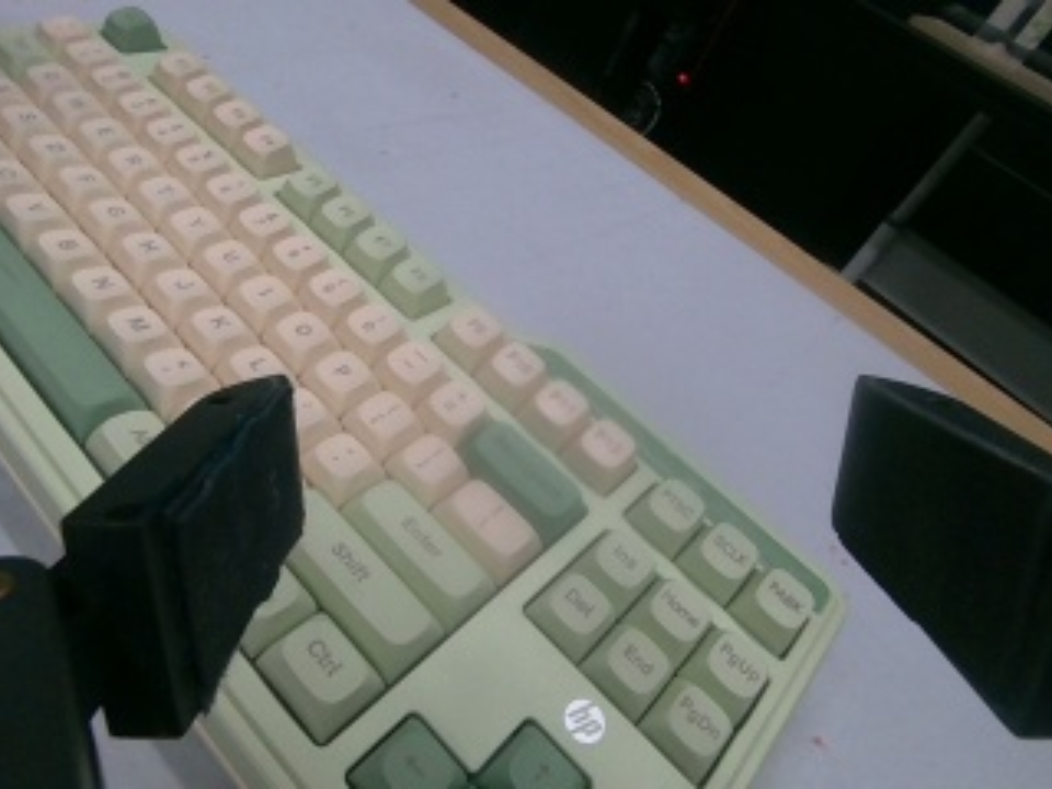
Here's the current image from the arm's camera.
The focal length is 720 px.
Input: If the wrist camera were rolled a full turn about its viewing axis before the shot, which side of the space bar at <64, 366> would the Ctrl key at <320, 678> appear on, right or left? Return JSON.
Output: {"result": "right"}
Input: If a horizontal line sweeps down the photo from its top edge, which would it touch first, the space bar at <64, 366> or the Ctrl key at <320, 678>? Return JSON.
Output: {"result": "the space bar"}
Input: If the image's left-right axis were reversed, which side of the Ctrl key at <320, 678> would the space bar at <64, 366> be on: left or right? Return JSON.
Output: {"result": "right"}
